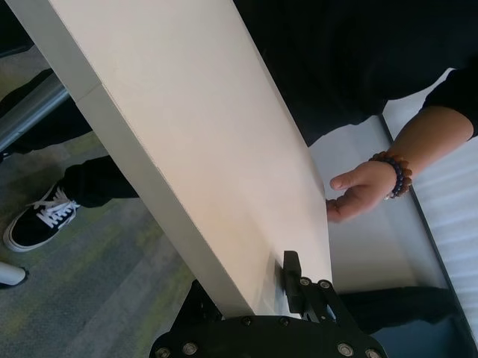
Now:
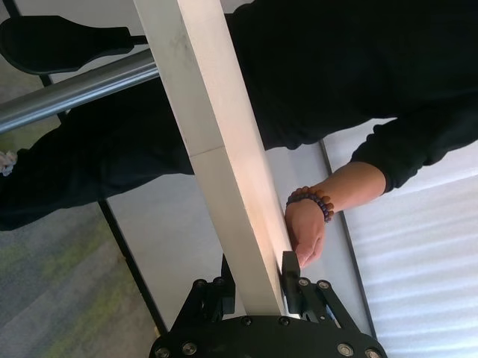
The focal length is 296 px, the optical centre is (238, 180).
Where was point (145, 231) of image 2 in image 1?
hidden
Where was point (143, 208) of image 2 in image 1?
hidden
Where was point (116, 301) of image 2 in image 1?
hidden
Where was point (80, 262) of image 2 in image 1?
[162, 234]
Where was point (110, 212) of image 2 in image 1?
hidden
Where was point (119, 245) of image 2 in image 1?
hidden
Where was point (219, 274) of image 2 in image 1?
hidden
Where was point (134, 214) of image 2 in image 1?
hidden
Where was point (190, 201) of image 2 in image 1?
hidden
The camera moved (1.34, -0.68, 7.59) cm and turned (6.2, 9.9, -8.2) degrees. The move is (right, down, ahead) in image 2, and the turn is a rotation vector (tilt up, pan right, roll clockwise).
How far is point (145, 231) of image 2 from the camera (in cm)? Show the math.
Match in image 1: hidden, so can't triangulate
Estimated depth ≈ 135.2 cm
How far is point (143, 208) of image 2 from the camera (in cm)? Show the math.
Match in image 1: hidden, so can't triangulate
Estimated depth ≈ 132.2 cm
